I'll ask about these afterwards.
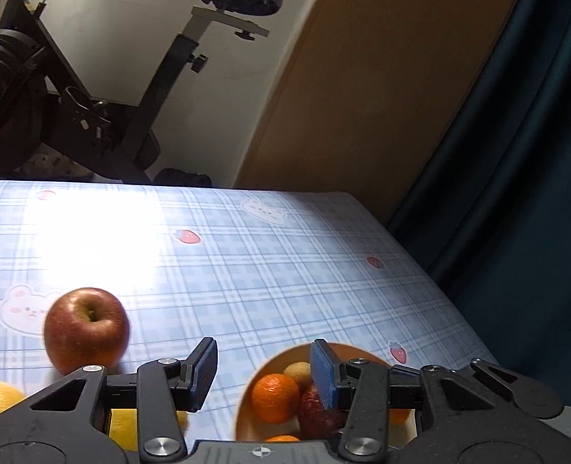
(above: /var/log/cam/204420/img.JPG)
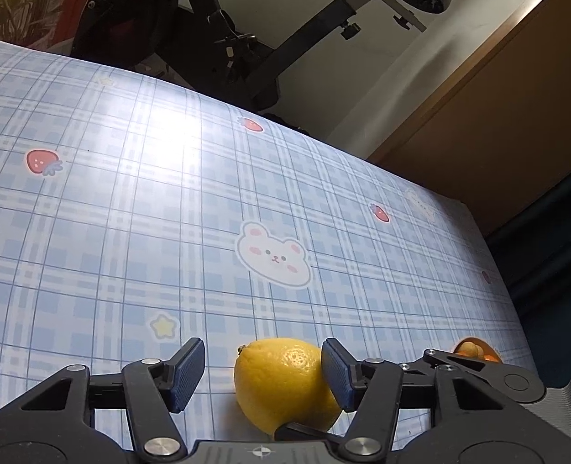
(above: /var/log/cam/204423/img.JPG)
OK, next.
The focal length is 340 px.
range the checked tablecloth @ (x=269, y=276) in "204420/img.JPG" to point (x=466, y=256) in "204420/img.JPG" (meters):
0.414
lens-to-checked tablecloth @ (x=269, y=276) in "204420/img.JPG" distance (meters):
0.361
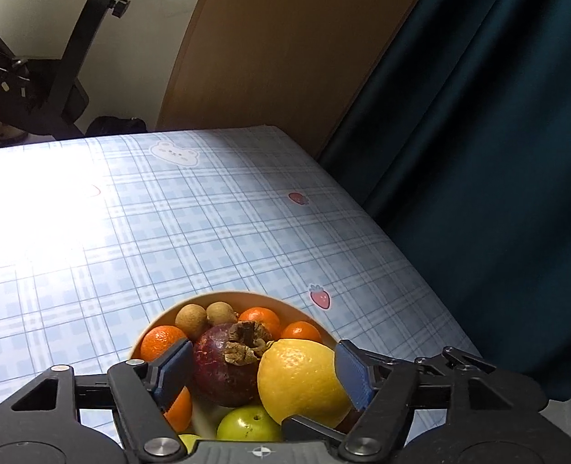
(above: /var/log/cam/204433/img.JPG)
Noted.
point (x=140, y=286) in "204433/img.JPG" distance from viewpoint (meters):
0.251
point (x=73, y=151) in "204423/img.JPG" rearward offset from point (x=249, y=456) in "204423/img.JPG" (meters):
0.142
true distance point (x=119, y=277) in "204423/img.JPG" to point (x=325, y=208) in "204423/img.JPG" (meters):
0.201
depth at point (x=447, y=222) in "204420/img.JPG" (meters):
0.615
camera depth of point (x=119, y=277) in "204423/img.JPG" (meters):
0.167
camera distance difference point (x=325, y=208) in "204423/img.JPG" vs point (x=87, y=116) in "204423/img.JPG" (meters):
0.096
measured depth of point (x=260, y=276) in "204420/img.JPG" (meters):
0.353
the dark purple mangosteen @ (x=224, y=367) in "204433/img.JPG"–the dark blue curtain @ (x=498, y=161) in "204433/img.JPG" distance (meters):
0.455
